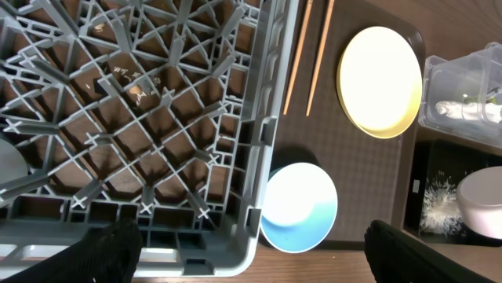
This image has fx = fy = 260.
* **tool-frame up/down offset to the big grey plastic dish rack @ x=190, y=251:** 15.2 cm down.
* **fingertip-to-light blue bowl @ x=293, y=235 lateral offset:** 5.9 cm right.
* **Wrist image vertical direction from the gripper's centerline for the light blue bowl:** Down.
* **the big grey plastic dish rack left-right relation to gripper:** Left.
